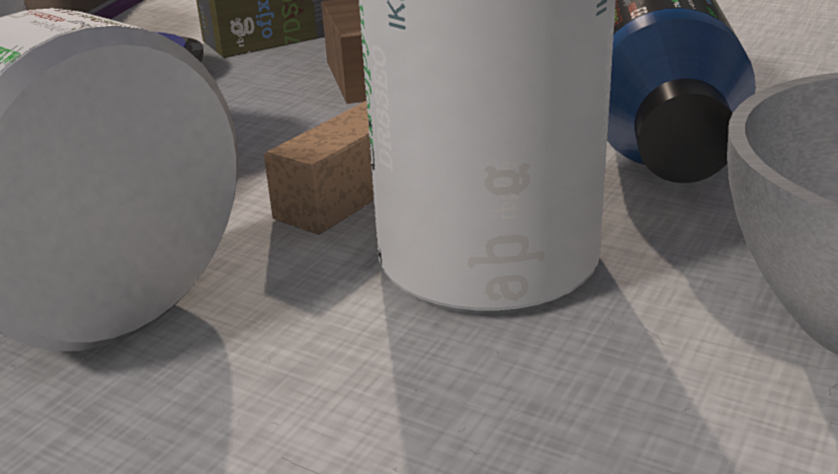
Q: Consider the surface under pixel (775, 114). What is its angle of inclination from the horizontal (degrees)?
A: 84°
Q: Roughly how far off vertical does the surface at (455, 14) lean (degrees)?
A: 0°
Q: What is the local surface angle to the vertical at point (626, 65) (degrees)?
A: 32°
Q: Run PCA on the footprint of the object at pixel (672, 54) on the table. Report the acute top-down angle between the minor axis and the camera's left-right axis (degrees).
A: 7°
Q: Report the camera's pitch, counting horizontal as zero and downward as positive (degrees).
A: 30°
